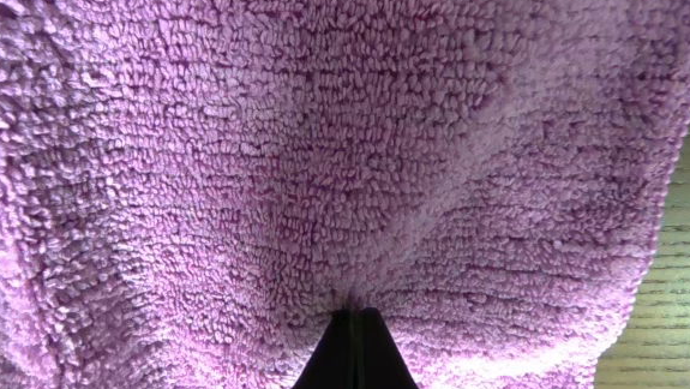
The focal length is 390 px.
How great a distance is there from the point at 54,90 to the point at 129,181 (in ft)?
0.067

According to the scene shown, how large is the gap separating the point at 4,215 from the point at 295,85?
61mm

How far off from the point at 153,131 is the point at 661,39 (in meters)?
0.098

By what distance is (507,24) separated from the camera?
0.069 metres

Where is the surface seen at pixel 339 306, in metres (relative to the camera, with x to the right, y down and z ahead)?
(-0.001, 0.026, 0.090)

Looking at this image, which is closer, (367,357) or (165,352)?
(367,357)

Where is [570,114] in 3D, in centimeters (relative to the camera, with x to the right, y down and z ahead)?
(4.6, -1.6, 7.8)

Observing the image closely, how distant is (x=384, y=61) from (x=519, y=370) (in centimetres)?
8.5

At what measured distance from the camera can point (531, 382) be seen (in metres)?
0.103

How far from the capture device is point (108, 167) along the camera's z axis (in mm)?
79

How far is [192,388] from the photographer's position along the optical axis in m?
0.100

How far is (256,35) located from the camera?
70 mm

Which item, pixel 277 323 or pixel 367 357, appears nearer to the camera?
pixel 367 357

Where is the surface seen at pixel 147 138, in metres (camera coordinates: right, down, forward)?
(-0.039, -0.011, 0.077)

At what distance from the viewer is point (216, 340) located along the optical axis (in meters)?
0.093

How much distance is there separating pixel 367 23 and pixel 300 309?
0.062m

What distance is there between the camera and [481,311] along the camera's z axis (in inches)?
3.62

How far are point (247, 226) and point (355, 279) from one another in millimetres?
26

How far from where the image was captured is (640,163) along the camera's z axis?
8.0cm

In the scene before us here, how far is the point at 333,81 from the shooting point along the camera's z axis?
0.073 meters

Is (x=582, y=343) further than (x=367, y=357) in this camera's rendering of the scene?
Yes
